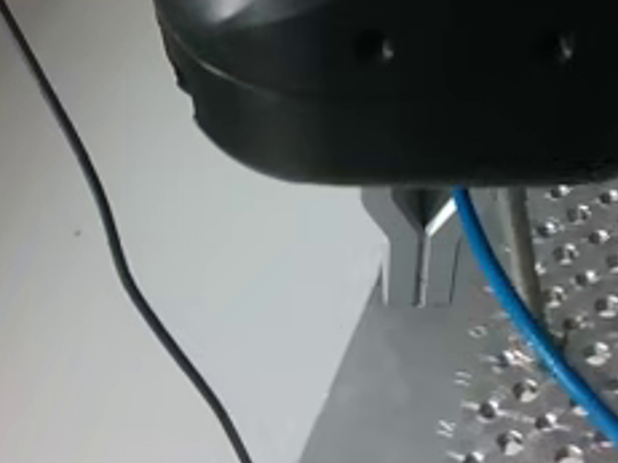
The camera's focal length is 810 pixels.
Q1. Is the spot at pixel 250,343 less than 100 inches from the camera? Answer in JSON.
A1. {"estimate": true}

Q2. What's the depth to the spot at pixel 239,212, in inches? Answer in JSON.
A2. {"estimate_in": 51}

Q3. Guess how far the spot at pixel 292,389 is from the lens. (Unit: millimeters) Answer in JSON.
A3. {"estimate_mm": 1080}

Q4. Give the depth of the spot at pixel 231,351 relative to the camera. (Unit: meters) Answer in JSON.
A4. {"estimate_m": 1.15}

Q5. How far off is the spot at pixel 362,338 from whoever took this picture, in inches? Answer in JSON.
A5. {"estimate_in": 13}

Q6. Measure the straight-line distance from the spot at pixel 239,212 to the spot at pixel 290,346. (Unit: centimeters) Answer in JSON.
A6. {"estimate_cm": 28}

